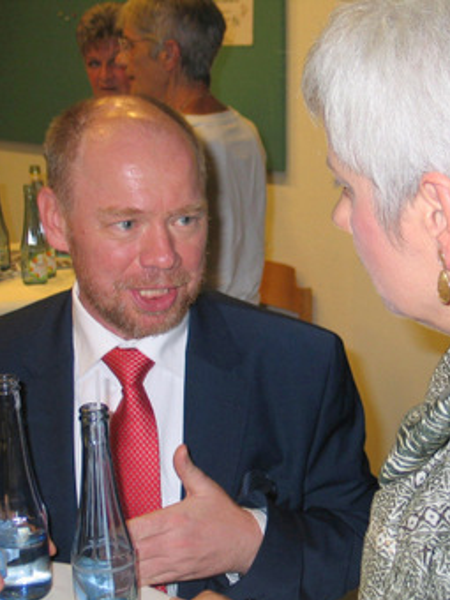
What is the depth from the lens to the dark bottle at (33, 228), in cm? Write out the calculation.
Opposite edges: (32, 183), (32, 285)
True size across the line of sight ≈ 39.3 cm
Size in the image = 285 − 183 = 102 px
Focal length ≈ 820 px
Distance from the camera = focal length × true size / size in the image = 820 × 39.3 / 102 = 315.9 cm
